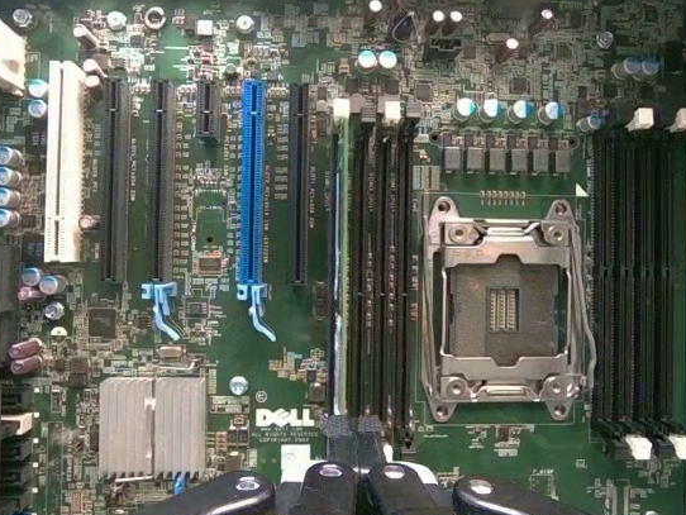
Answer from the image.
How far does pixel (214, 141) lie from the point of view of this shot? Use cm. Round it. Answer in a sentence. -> Measured from the camera, pixel (214, 141) is 22 centimetres away.
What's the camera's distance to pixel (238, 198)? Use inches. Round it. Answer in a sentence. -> The camera is separated from pixel (238, 198) by 9 inches.
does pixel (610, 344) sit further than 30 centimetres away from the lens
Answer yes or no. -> no
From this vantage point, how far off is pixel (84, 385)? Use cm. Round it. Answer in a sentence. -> Pixel (84, 385) is at a depth of 22 centimetres.
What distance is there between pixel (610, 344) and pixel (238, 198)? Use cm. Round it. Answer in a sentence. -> The straight-line distance between pixel (610, 344) and pixel (238, 198) is 19 centimetres.
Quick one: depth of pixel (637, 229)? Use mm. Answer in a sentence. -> From where the picture was taken, pixel (637, 229) is about 243 millimetres away.
